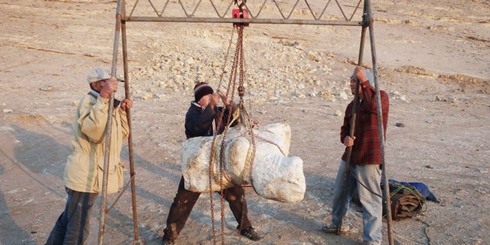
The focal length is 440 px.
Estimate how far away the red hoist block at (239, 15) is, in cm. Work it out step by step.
Endpoints: (244, 8), (244, 26)
Actual span: about 15.2 cm
Apparent span = 26 - 8 = 18 px
Distance from the camera = focal length * actual span / apparent span = 440 * 15.2 / 18 = 371.6 cm
